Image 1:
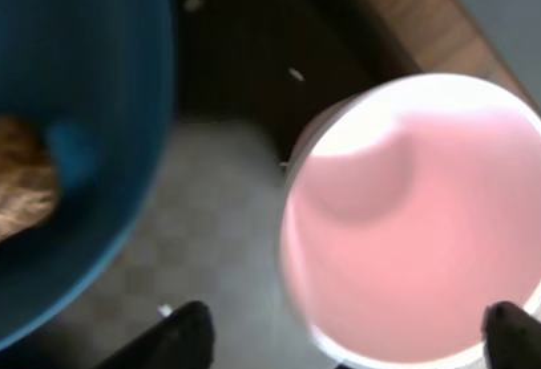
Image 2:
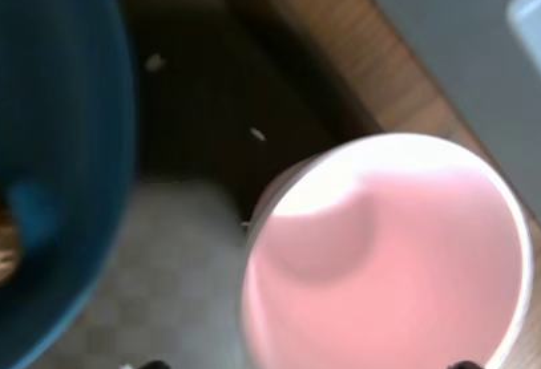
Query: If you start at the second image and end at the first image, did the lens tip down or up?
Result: down
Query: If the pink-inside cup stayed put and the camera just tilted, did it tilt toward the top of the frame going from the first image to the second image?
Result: yes
